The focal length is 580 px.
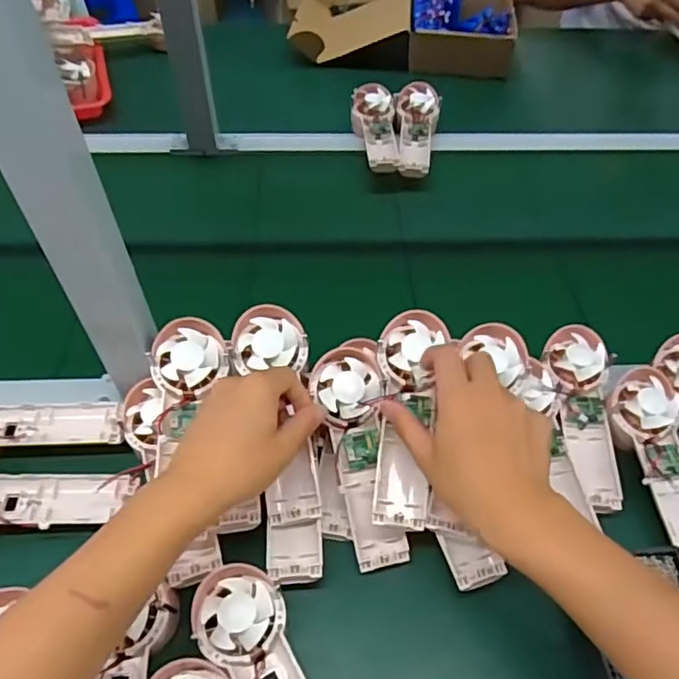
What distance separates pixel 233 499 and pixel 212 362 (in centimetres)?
14.4

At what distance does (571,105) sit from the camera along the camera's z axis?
1.280 m

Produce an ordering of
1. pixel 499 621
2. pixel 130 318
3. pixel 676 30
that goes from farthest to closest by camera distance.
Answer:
pixel 676 30
pixel 130 318
pixel 499 621

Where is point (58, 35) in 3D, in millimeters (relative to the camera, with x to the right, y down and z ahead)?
(-430, -464, 919)

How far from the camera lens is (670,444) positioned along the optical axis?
0.502 m

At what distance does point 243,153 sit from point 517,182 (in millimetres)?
386

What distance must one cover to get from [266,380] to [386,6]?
86.9 cm

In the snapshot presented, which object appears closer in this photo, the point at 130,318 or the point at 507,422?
the point at 507,422

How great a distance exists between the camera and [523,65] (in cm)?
129.6

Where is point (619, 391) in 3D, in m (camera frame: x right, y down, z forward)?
(0.258, 0.048, 0.521)

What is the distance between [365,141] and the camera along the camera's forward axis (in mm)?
800

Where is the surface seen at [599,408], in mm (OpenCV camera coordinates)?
(240, 63, 521)

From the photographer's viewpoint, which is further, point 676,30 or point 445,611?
point 676,30

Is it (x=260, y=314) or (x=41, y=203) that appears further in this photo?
(x=260, y=314)

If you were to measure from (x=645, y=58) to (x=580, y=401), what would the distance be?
97.5 centimetres

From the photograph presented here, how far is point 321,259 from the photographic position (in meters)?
0.719

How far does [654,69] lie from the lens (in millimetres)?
1151

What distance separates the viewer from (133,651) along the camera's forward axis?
0.399 m

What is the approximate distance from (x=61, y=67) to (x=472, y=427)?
803 millimetres

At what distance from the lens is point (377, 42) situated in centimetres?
96.6

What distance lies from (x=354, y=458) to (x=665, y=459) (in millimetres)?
276

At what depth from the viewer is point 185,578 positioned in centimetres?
43.3

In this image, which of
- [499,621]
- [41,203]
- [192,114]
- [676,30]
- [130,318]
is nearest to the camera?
[41,203]
